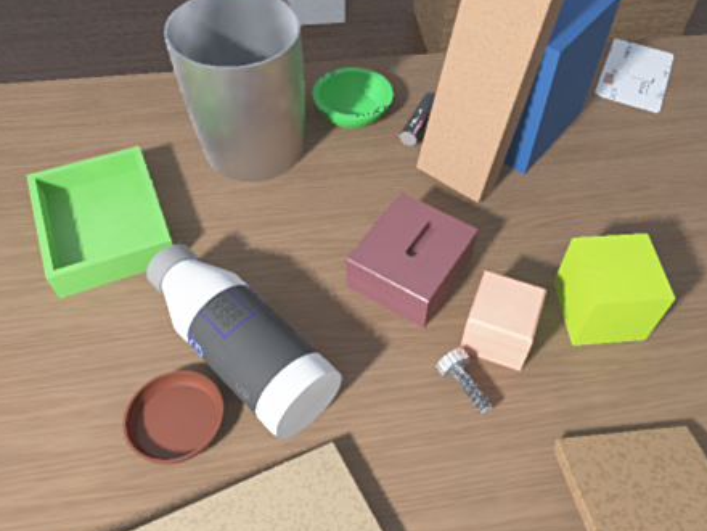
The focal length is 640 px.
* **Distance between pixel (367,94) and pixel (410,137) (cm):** 6.5 centimeters
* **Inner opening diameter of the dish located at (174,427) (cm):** 4.9 centimeters
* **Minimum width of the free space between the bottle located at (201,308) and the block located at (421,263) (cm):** 5.3 centimeters
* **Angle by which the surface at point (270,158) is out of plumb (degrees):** 5 deg
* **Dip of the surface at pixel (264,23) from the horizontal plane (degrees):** 89 deg
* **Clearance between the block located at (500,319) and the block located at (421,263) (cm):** 1.9 centimeters
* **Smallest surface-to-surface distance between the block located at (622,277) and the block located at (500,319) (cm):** 2.0 centimeters
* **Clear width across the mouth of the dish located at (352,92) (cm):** 5.2 centimeters
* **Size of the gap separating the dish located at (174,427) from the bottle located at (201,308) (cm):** 0.6 centimeters
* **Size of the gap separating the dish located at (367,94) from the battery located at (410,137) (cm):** 1.8 centimeters
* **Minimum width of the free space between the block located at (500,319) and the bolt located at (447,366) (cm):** 0.5 centimeters
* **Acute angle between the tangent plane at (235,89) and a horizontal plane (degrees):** 89 deg
